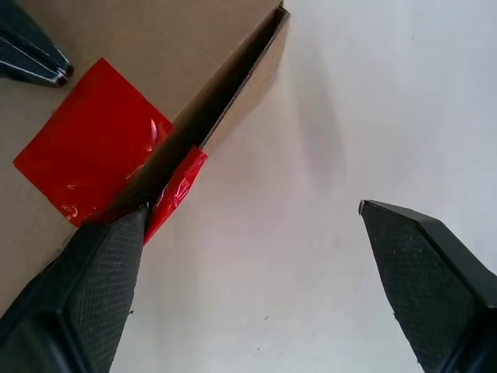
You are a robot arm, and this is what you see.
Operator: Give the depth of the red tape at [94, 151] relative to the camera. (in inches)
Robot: 3.7 in.
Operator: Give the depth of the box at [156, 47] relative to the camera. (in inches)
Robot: 3.7 in.
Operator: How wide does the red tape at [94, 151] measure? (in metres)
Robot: 0.043 m.
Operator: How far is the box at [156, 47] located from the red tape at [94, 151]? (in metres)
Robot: 0.038 m.
